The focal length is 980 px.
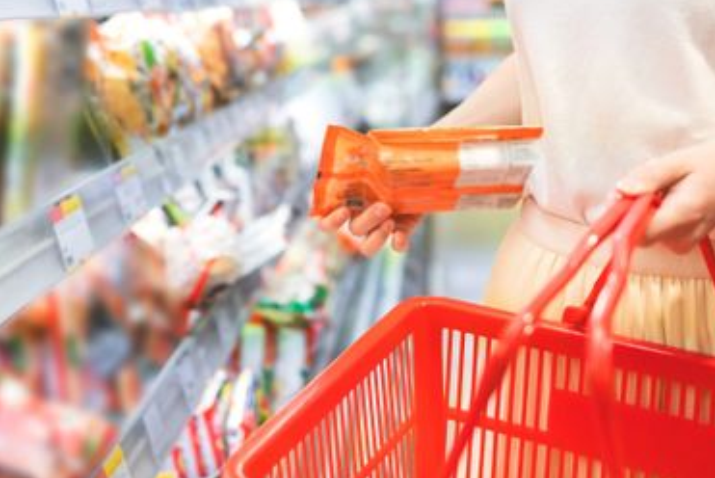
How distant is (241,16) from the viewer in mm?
2488

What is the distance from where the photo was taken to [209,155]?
1.85m

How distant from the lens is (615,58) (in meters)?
1.00

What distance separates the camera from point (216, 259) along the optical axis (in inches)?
69.2

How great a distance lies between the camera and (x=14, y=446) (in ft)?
3.73

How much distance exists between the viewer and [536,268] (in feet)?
3.69

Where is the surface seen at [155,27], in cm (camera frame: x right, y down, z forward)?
(-39, -40, 184)

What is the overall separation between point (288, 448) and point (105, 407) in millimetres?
607

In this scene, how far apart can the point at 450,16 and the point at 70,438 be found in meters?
5.52

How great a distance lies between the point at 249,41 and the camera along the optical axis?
244cm

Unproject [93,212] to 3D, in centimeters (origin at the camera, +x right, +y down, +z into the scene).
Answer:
(-35, -3, 129)

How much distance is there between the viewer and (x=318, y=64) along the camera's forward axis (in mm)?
3264

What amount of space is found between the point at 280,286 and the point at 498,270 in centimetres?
126

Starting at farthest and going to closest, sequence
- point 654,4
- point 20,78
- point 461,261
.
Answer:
point 461,261 > point 20,78 > point 654,4

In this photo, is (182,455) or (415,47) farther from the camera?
(415,47)

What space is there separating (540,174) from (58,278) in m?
0.55

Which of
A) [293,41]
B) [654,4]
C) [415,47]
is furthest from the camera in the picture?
[415,47]

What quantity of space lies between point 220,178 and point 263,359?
463 millimetres

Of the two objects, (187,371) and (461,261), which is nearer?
(187,371)

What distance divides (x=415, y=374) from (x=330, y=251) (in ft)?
6.25

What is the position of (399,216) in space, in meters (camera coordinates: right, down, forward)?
(0.05, -0.02, 1.06)

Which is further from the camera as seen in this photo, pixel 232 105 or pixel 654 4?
pixel 232 105

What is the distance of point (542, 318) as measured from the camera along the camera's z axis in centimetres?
111
